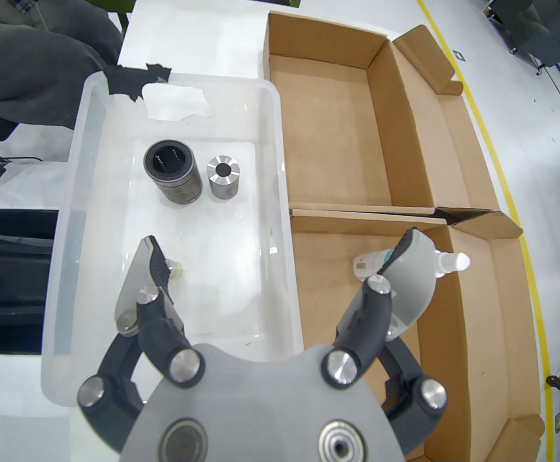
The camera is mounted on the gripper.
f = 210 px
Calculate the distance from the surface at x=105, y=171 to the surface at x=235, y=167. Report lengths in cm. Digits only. 15.5
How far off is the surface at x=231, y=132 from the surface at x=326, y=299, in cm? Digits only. 27.0
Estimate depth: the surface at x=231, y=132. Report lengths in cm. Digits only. 30.2
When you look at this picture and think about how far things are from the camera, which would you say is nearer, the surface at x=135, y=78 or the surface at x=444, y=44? surface at x=135, y=78
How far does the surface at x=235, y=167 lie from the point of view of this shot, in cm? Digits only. 25.0
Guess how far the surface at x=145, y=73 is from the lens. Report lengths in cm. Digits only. 20.7
